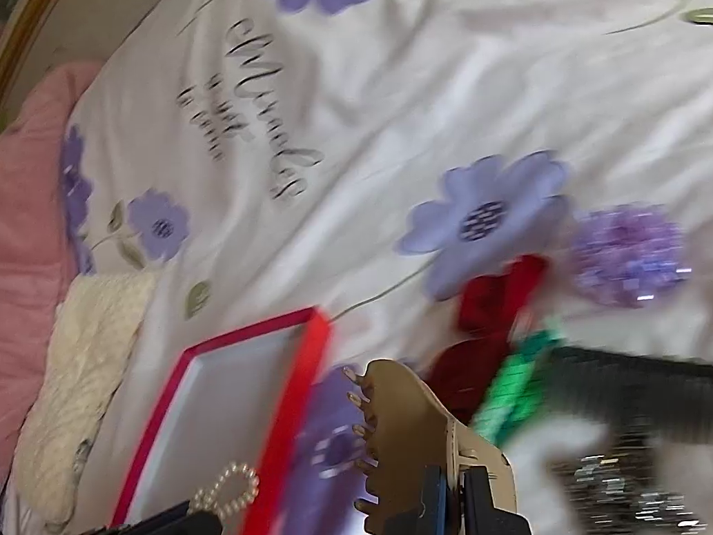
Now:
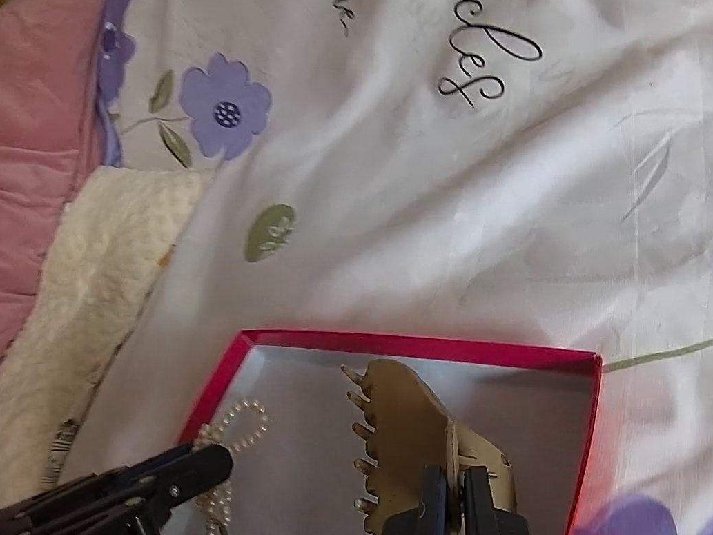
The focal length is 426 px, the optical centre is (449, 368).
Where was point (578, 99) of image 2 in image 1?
[336, 181]
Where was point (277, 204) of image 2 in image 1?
[200, 282]
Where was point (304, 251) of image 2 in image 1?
[215, 305]
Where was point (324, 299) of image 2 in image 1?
[224, 325]
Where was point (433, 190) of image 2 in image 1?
[271, 255]
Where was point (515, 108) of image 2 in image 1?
[310, 195]
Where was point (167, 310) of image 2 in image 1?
[143, 361]
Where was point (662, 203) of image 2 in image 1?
[374, 225]
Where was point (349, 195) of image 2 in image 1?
[235, 268]
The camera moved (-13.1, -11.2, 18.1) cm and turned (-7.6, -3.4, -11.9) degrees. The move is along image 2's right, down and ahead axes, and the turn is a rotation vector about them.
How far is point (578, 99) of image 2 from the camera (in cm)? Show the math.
Match in image 1: (336, 181)
Lens distortion: too large to triangulate
Depth by eye ≈ 22.0 cm
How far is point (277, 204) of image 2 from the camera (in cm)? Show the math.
Match in image 1: (200, 282)
Lens distortion: too large to triangulate
Depth by eye ≈ 31.9 cm
